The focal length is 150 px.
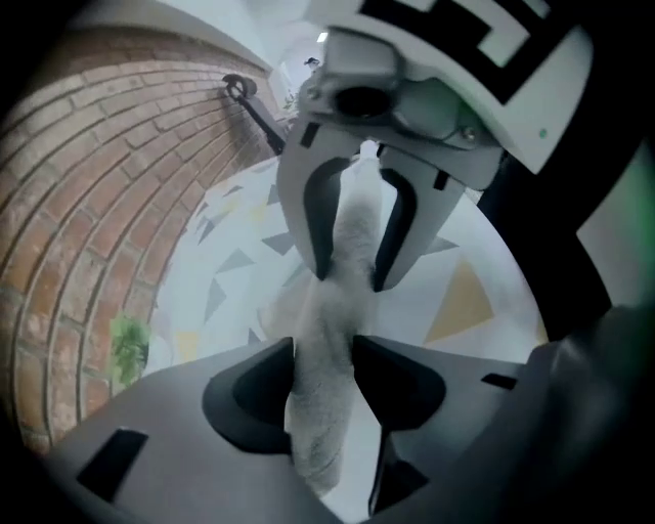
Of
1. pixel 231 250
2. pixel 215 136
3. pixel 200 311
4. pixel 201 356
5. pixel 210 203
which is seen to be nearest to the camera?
pixel 201 356

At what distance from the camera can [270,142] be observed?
28.86 inches

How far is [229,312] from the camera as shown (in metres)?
0.175

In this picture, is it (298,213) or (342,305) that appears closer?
(298,213)

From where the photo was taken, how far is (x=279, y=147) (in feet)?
2.359

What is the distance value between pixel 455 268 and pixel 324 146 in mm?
169

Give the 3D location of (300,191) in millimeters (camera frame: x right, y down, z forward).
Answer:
(-14, -42, 86)

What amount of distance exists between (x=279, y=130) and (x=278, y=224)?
0.899m

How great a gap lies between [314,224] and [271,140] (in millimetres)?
902

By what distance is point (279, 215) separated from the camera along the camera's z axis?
24.6cm

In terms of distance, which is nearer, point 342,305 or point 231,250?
point 342,305

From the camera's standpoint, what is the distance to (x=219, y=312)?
0.178 metres

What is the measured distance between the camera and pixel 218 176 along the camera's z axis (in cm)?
48.5

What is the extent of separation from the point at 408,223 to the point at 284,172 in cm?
7.9

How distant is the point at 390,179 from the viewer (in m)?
0.074

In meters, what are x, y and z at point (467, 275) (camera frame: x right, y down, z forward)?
(0.151, 0.014, 0.127)

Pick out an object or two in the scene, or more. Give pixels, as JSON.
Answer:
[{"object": "towel roll", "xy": [323, 410]}]

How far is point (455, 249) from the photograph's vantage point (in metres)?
0.145
